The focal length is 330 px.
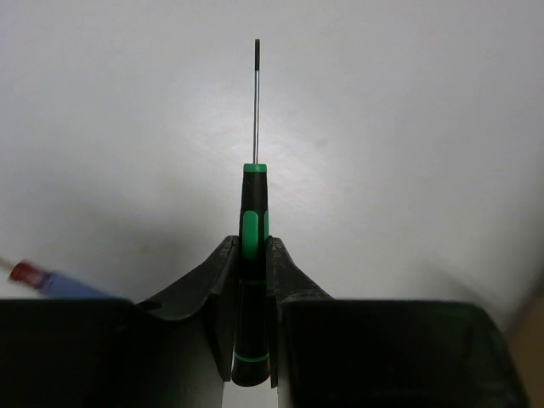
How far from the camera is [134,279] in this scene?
9.39 inches

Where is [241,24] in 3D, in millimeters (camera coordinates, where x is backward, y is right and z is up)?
(-243, -17, 134)

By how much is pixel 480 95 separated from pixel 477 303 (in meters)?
0.184

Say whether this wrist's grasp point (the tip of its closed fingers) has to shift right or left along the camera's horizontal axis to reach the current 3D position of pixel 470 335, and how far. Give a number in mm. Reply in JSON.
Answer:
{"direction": "right", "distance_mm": 25}

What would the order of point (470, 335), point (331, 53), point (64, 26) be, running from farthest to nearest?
point (331, 53) → point (64, 26) → point (470, 335)

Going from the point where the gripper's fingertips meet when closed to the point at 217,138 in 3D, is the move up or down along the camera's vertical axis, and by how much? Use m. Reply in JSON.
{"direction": "up", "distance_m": 0.067}

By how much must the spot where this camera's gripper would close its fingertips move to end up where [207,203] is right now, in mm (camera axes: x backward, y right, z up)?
(-96, -37, 19)

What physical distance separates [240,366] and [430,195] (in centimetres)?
22.7

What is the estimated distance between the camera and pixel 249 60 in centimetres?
24.5

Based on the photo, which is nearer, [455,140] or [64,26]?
[64,26]

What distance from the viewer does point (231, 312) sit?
0.363 feet

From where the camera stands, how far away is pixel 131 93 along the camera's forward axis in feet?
0.757

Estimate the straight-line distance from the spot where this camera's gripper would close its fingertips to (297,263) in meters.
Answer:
0.120

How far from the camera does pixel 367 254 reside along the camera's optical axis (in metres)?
0.273

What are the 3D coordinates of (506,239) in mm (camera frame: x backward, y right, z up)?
(-300, 218, -29)

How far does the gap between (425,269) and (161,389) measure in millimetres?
281

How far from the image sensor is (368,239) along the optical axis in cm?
27.3

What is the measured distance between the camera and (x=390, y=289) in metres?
0.279

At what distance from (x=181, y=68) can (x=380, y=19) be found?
0.162 m

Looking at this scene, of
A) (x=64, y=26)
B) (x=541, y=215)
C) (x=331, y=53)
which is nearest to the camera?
(x=64, y=26)

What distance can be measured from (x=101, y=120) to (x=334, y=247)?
7.70 inches

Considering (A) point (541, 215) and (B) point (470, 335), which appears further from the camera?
(A) point (541, 215)

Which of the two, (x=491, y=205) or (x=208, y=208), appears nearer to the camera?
(x=208, y=208)

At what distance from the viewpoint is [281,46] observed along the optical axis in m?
0.250

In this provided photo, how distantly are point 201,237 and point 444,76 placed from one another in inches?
9.46

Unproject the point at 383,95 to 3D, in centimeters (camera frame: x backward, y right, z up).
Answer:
(-26.8, 9.5, 9.0)

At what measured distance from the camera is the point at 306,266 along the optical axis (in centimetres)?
26.3
